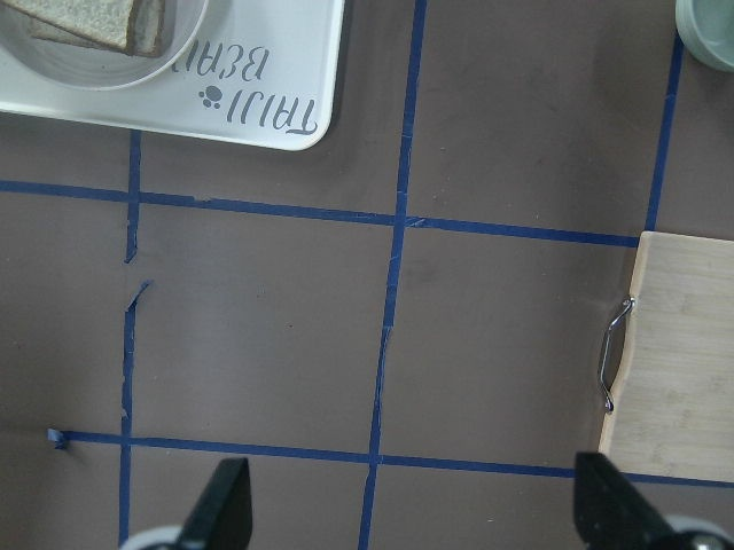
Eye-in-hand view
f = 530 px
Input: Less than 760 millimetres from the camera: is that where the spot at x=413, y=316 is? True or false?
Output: true
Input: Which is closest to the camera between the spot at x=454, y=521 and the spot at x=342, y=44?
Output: the spot at x=342, y=44
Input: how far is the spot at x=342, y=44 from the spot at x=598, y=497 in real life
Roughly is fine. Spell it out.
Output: four hundred thirty-three millimetres
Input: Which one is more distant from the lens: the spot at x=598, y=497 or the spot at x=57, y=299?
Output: the spot at x=57, y=299
